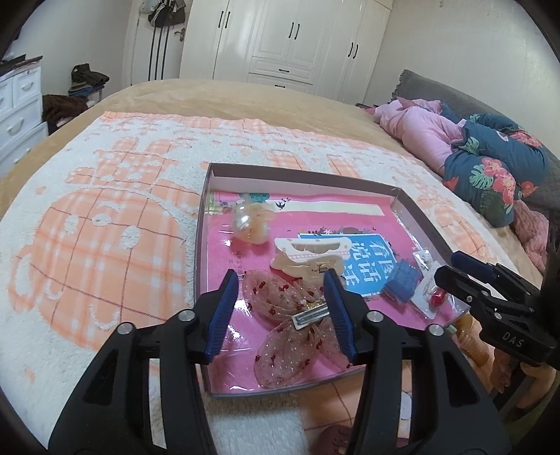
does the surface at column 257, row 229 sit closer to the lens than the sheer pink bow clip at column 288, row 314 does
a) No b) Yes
a) No
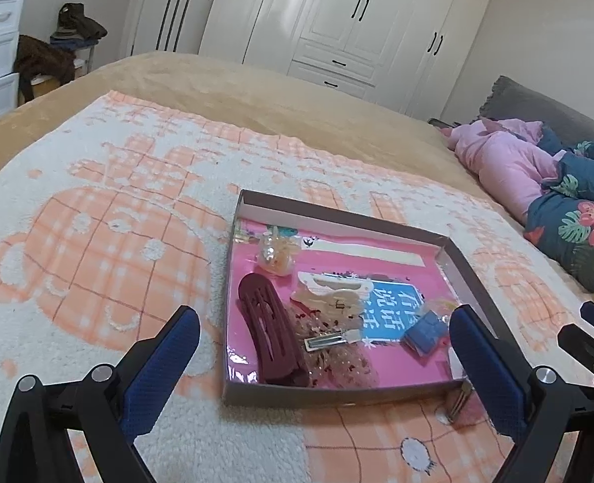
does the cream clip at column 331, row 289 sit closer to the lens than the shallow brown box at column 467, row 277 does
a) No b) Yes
b) Yes
